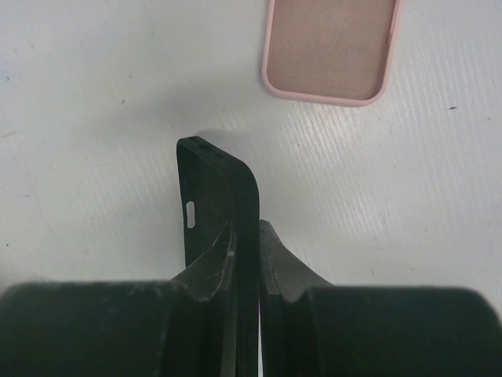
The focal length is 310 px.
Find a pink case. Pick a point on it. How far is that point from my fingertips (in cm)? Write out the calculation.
Where the fingertips would meet: at (249, 229), depth ≈ 14.9 cm
Pink case: at (330, 47), depth ≈ 18.3 cm
Ahead = object depth − fingertip depth = 18.3 − 14.9 = 3.4 cm
Right of the fingertips ≈ 4.9 cm
Down from the fingertips ≈ -10.5 cm
Distance = √(ahead² + right² + down²) = √(3.4² + 4.9² + (-10.5)²) = 12.1 cm
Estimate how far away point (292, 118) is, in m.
0.197
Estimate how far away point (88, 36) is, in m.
0.191
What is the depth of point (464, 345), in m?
0.030
